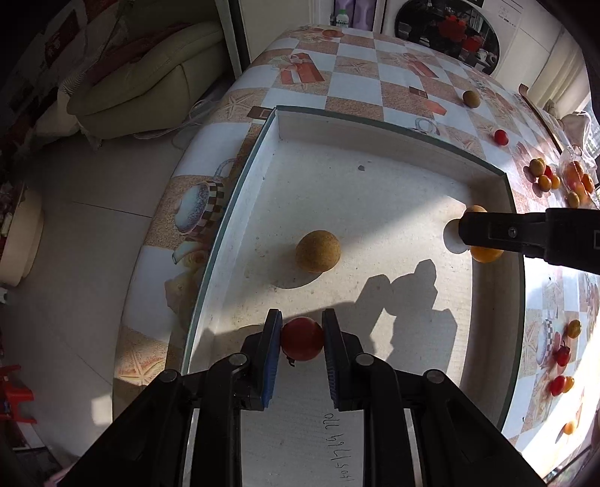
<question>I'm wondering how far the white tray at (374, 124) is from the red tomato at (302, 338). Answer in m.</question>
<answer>0.157m</answer>
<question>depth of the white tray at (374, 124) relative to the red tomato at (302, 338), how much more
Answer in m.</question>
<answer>0.039m</answer>
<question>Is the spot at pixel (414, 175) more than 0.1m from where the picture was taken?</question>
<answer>Yes</answer>
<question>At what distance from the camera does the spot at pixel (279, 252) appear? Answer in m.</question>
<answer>0.151m</answer>
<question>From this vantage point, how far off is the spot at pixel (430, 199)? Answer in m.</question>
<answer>0.163m</answer>
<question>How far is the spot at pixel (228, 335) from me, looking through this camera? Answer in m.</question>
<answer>0.136m</answer>
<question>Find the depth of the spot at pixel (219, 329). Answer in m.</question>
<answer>0.137m</answer>
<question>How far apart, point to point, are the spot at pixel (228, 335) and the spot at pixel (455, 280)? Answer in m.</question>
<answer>0.162m</answer>
